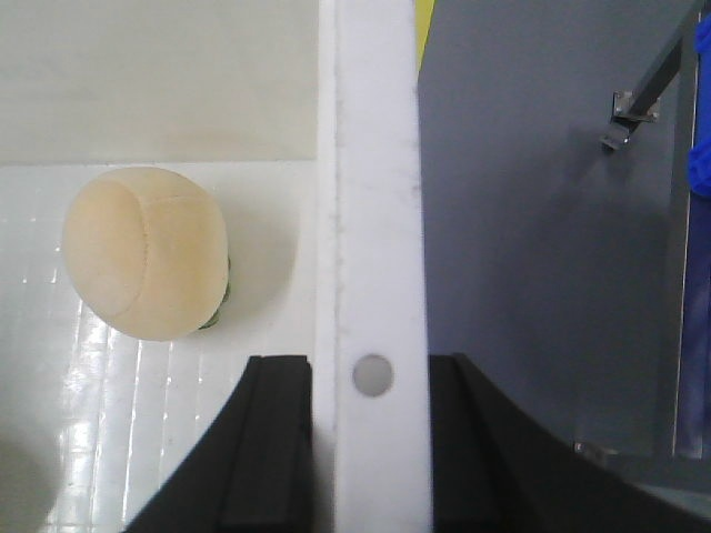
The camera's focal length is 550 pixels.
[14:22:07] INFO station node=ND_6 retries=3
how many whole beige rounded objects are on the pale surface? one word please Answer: one
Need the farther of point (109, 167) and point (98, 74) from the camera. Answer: point (109, 167)
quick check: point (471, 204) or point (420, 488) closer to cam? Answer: point (420, 488)
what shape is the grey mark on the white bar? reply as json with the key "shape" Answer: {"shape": "circle"}
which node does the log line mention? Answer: ND_6
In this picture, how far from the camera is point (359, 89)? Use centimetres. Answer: 9.3
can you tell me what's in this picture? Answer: a white bar with black gripper fingers either side of it runs down the middle, with a rounded beige object on a pale surface to the left and a dark grey area with some blue at the edge to the right.
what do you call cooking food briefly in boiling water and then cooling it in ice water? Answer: blanching
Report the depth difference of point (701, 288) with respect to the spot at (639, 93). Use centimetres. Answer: -42.5
